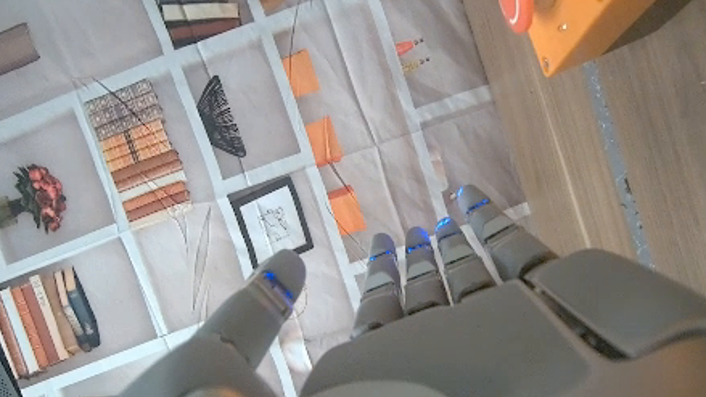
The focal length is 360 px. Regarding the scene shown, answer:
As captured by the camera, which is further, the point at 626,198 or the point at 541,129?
the point at 541,129

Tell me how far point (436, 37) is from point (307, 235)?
1.055 feet

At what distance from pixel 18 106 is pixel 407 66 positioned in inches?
22.55

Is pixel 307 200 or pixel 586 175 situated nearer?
pixel 586 175

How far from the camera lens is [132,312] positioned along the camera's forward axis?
1.958ft

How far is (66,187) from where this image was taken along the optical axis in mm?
613

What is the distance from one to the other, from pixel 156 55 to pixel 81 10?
0.399 ft

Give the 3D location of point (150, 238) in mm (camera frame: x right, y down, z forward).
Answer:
(-294, 58, 591)

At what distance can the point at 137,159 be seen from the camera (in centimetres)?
59.3

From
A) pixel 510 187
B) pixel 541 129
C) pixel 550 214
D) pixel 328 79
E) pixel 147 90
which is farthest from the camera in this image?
pixel 147 90

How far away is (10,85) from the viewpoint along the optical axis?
2.055 ft

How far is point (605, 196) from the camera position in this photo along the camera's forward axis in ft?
0.93

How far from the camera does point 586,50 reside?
0.548 feet

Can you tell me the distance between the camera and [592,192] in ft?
0.99

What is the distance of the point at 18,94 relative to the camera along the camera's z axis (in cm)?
62.4

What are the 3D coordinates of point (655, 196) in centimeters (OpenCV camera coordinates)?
(20.9, -0.2, 21.9)

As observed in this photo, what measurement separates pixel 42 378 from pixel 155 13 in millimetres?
534

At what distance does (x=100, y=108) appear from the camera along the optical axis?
602mm

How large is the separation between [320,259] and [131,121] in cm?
33.3

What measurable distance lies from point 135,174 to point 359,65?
1.186 ft

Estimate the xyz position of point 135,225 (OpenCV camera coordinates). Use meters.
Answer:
(-0.315, 0.040, 0.595)

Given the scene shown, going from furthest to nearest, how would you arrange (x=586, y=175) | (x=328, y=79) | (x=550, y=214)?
(x=328, y=79)
(x=550, y=214)
(x=586, y=175)
